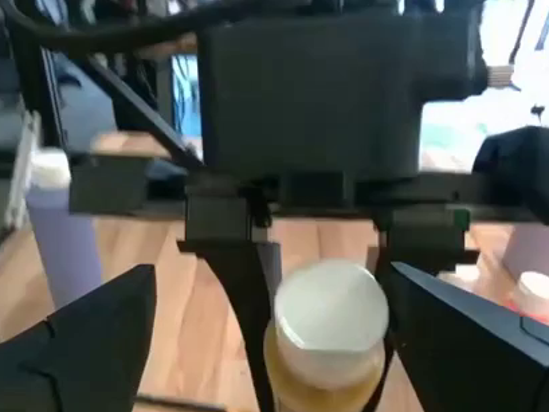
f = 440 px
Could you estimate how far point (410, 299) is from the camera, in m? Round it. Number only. 0.10
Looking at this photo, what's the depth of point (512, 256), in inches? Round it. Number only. 20
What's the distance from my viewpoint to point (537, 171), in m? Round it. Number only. 0.13
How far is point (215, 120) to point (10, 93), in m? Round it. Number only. 2.49
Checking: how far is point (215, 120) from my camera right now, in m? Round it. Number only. 0.09
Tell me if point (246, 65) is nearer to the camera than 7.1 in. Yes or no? Yes.
